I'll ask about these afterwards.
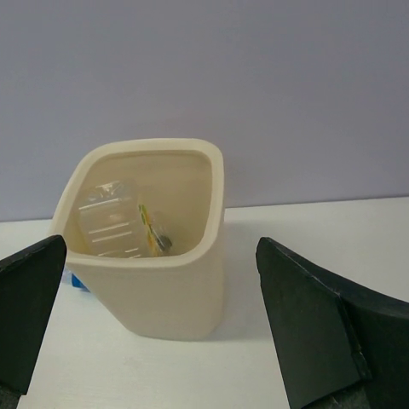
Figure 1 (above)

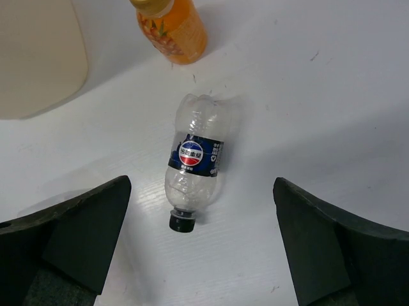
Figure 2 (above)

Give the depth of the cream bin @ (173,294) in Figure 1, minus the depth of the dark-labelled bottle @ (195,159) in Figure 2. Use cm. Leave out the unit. 12.1
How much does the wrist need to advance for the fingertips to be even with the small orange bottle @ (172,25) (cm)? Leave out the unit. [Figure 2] 17.2
